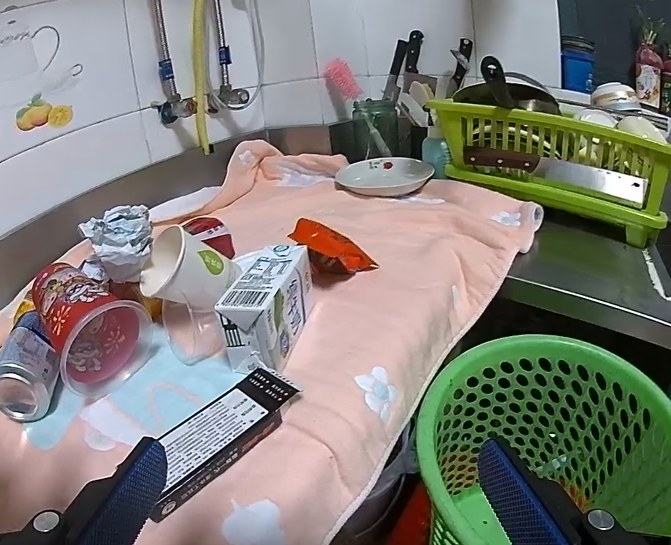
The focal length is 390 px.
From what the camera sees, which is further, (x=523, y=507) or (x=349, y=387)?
(x=349, y=387)

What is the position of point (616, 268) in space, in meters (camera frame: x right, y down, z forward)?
(0.385, -0.022, 0.428)

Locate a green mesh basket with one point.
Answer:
(564,457)

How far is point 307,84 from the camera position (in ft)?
2.530

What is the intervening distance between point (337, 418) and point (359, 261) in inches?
7.82

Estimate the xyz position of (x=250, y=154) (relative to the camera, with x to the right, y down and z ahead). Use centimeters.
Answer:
(-17.6, -25.5, 78.4)

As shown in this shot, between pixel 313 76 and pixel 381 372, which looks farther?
pixel 313 76

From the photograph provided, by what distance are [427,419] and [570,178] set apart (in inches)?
17.62

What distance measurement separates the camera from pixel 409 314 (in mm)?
351

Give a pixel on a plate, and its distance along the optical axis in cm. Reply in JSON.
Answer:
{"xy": [385, 175], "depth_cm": 74.9}

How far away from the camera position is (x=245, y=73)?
2.517 feet

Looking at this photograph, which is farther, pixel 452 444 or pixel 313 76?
pixel 313 76

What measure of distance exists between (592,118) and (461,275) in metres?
0.405

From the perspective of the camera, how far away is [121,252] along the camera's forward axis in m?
0.299

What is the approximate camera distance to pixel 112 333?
0.295 meters

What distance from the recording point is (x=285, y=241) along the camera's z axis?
519 mm

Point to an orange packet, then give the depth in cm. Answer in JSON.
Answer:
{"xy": [332, 244], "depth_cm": 37.9}

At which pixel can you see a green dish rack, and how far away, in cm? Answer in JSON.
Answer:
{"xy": [558, 156], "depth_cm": 51.5}

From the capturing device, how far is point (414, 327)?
339 mm

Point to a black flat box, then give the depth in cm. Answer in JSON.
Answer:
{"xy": [222, 435], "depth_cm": 21.7}

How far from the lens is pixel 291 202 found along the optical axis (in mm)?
645

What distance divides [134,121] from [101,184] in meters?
0.130
